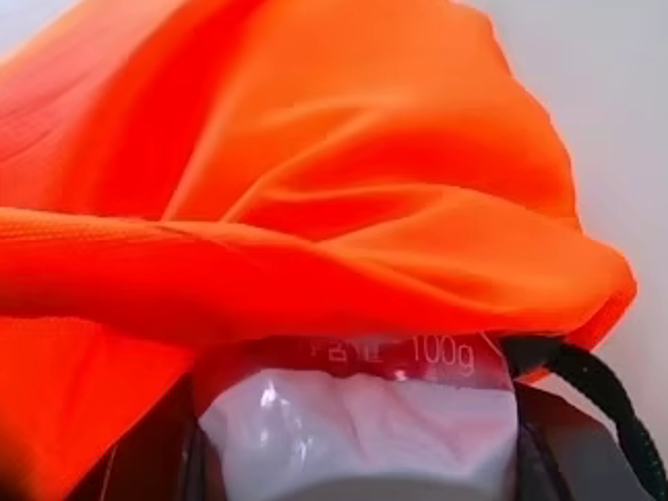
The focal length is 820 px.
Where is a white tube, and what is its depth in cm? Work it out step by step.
Pixel: (354, 452)
Opposite edges: (224, 477), (511, 477)
Apparent size = 511 - 224 = 287 px
Actual size ≈ 2.6 cm
Depth = focal length × actual size / apparent size = 820 × 2.6 / 287 = 7.4 cm
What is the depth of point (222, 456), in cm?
7.4
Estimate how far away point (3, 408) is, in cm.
8.4
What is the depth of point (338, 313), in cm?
7.2
